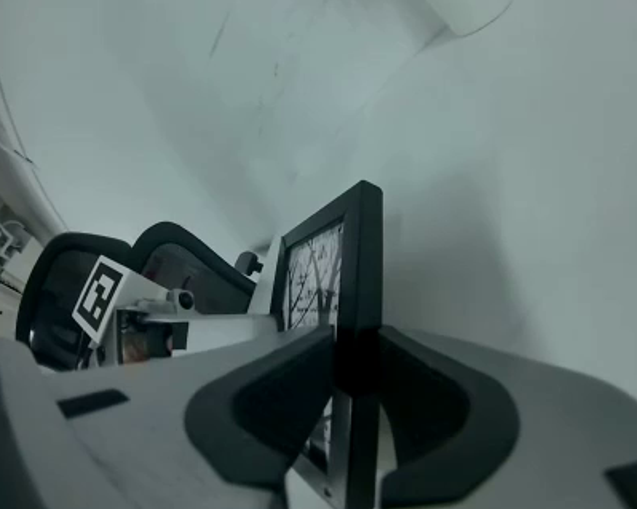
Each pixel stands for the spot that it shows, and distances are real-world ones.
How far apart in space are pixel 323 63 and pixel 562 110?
391 mm

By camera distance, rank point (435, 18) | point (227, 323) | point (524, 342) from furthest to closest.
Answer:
point (435, 18) > point (227, 323) > point (524, 342)

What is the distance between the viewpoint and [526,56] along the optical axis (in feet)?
0.349

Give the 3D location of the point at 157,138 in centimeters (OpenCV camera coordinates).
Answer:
(-47.7, -31.2, 58.5)

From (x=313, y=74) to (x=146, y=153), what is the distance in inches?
24.45

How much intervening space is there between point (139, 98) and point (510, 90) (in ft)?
2.505

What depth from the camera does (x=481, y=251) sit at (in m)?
0.113

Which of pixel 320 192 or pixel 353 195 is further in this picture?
pixel 320 192

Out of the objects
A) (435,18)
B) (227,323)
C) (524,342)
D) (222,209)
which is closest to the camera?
(524,342)

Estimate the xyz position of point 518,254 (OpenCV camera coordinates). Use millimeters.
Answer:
(95, 4, 94)

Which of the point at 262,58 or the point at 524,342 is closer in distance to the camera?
the point at 524,342

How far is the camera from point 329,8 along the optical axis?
25.6 centimetres

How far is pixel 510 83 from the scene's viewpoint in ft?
0.388

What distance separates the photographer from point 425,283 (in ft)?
0.464

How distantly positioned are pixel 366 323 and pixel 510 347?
0.213 ft

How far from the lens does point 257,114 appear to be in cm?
46.4

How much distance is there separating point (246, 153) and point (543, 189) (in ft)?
2.013

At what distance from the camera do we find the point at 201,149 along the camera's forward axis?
59.0 cm

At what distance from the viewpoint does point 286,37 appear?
0.310 metres

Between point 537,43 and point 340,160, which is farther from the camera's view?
point 340,160

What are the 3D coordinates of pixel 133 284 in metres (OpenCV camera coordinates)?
(-0.151, 0.030, 0.179)

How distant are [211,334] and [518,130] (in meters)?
0.238

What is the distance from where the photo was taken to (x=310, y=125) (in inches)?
18.26
